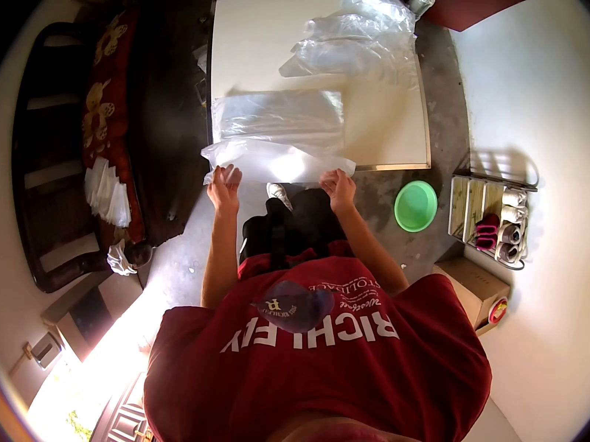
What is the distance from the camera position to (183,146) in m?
1.248

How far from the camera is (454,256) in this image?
1.377 metres

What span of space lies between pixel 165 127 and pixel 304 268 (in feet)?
4.121

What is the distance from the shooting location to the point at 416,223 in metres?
1.283

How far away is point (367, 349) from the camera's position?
0.219 meters

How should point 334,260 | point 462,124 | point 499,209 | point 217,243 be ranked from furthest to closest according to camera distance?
point 462,124, point 499,209, point 217,243, point 334,260

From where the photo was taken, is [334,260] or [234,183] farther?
[234,183]

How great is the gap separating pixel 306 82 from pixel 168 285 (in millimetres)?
1496

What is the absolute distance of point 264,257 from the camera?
1.610 ft

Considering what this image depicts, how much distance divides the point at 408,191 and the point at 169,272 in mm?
1664

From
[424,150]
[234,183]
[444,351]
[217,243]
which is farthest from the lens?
[424,150]

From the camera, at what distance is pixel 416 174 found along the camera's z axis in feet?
4.387

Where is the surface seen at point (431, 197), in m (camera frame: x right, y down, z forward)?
(0.868, -0.145, 1.252)

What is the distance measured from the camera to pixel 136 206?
0.935m

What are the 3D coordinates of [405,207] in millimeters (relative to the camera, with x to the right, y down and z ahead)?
(685, -84, 1280)

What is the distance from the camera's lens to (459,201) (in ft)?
4.293

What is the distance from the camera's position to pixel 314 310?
0.296 meters

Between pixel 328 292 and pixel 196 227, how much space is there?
1.242m

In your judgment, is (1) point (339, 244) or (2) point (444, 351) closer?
(2) point (444, 351)

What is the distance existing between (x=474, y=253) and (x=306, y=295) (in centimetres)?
147.1

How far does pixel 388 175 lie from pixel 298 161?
861mm

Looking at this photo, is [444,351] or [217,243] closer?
[444,351]

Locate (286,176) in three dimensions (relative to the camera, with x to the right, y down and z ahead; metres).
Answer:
(-0.026, -0.144, 0.719)
